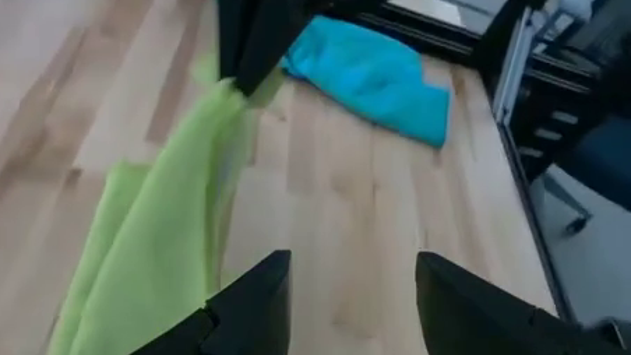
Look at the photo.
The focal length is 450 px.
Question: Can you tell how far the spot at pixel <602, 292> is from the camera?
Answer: 1699 millimeters.

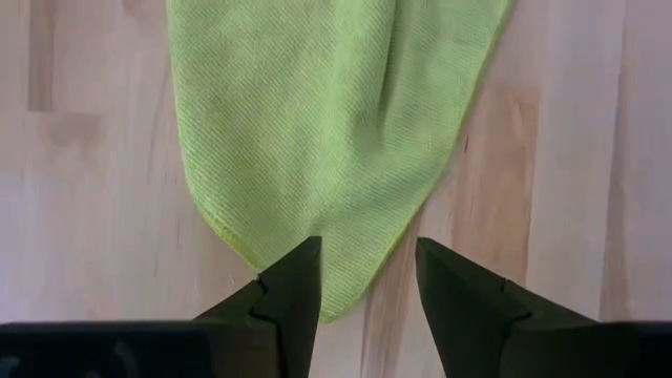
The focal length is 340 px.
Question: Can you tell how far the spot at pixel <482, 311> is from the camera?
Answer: 65 millimeters.

